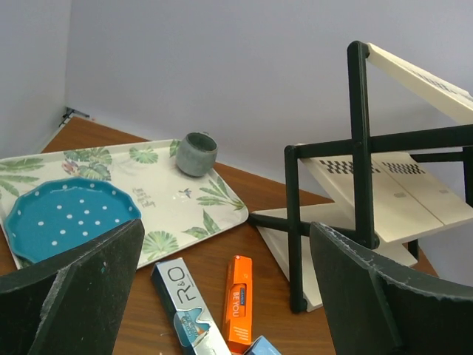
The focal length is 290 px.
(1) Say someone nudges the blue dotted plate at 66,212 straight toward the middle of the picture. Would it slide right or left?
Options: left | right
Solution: right
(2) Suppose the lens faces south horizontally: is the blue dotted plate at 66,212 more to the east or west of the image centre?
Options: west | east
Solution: east
